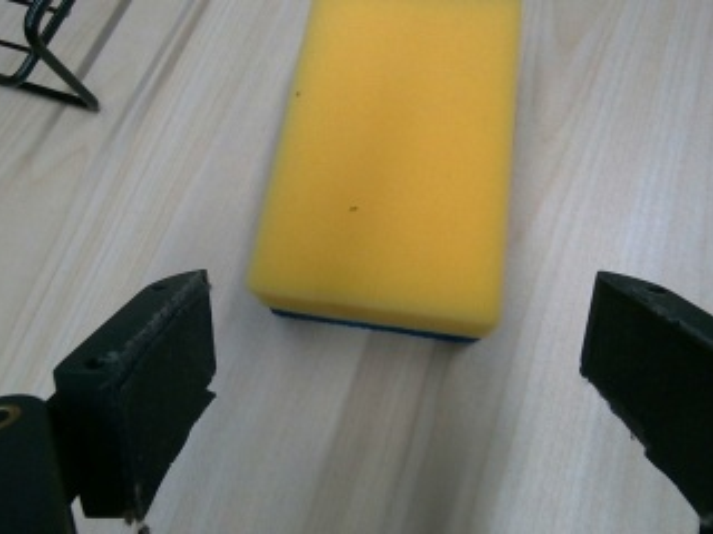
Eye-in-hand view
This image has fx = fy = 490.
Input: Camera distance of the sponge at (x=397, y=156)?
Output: Approx. 139 millimetres
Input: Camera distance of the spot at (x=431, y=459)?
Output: Approx. 147 millimetres
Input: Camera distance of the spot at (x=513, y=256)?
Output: Approx. 164 millimetres
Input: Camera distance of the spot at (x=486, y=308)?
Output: Approx. 126 millimetres
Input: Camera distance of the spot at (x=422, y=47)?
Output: Approx. 151 millimetres
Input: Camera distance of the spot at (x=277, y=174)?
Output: Approx. 141 millimetres
